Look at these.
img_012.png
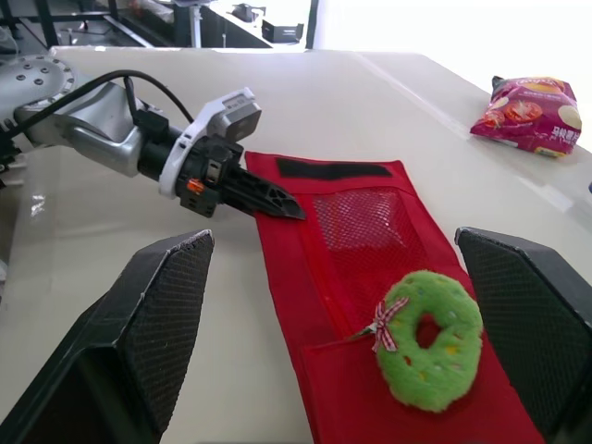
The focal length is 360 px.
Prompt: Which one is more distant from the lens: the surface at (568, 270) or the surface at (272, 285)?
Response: the surface at (272, 285)

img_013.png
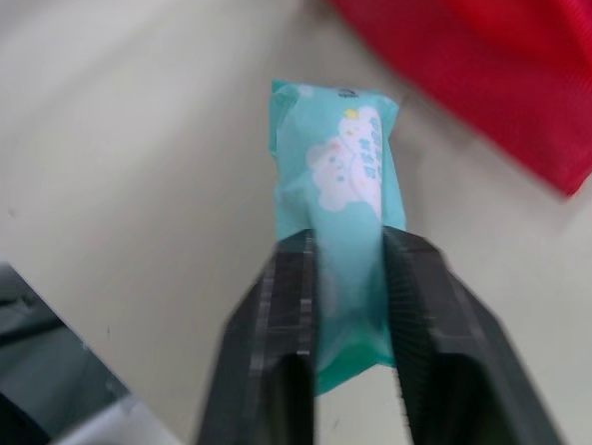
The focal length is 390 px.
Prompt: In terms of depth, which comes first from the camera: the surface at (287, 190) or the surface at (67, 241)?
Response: the surface at (287, 190)

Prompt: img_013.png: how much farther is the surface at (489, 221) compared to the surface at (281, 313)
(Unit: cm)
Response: ~8.1 cm

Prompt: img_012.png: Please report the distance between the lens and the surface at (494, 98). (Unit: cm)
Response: ~59.7 cm

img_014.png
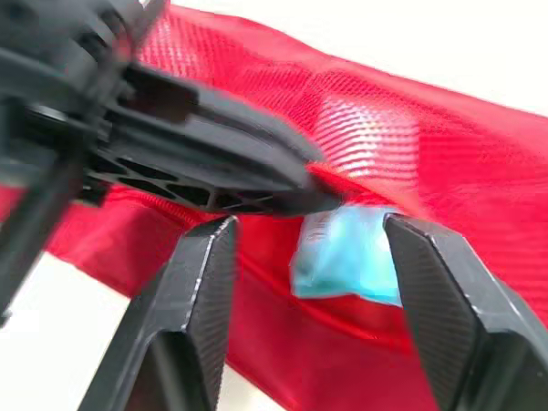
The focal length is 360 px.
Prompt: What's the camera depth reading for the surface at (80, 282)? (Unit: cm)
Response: ~16.1 cm

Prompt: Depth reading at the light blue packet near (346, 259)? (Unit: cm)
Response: ~12.8 cm

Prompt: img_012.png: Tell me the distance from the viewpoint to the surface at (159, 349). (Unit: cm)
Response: ~6.8 cm

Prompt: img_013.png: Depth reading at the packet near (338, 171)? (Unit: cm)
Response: ~9.8 cm

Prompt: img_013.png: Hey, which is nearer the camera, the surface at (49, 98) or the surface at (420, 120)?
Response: the surface at (420, 120)

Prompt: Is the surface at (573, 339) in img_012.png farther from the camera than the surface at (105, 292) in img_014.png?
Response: no

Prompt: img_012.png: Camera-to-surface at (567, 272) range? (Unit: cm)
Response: ~6.9 cm

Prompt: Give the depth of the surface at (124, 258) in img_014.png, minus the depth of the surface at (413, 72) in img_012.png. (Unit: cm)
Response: -57.2 cm

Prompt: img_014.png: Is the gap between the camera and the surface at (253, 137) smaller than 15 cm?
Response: yes

